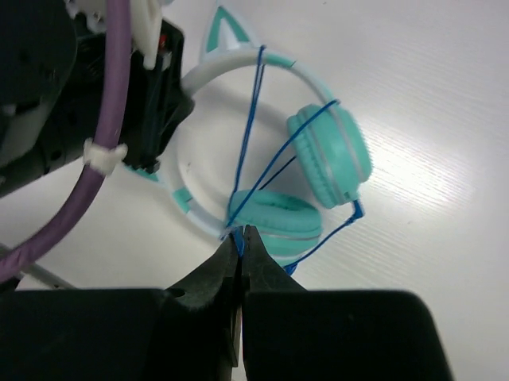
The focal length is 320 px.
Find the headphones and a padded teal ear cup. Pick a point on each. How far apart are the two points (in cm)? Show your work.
Headphones: pixel (332, 155), depth ≈ 23.4 cm
Padded teal ear cup: pixel (287, 221), depth ≈ 26.4 cm
Gap across the image ≈ 6.1 cm
Depth gap = 26.4 - 23.4 = 3.0 cm
Straight-line distance = √(gap across the image² + depth gap²) = √(6.1² + 3.0²) = 6.8 cm
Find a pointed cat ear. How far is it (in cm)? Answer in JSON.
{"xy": [228, 33], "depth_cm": 25.6}
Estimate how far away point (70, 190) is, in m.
0.370
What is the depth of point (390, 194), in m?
0.335
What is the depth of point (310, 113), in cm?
24.5
